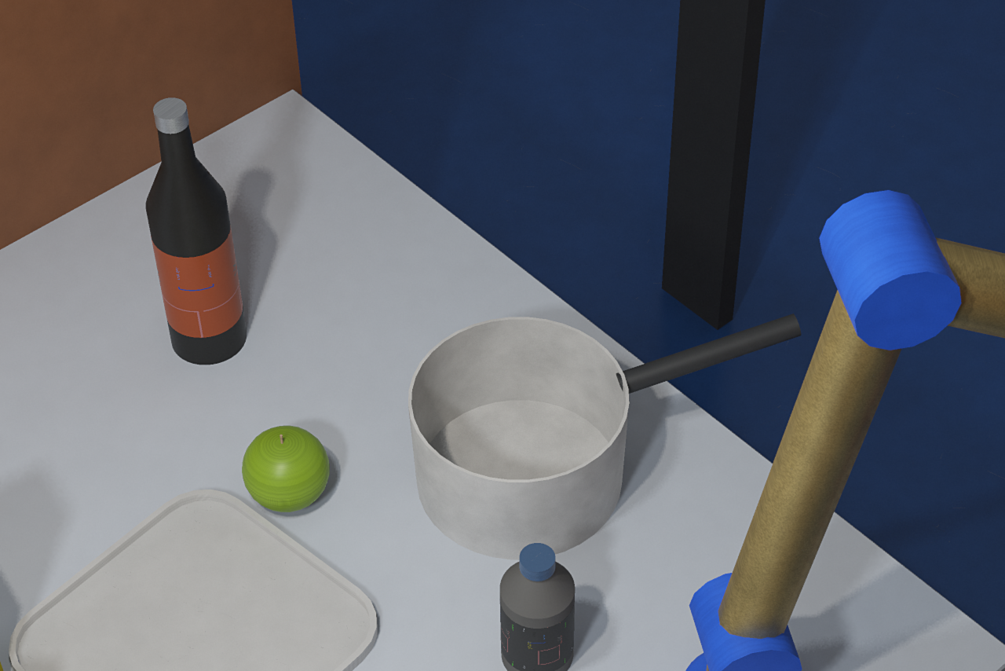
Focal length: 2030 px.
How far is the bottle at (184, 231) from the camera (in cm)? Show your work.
Actual size ≈ 7.4 cm
Edges: (152, 238), (230, 223)
Size in the image = √((230 - 152)² + (238 - 223)²) = 79 px
Depth = focal length · actual size / size in the image = 2030 · 7.4 / 79 = 190.2 cm
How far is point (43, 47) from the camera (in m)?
2.023
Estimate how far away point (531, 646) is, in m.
1.717
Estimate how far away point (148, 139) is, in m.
2.196
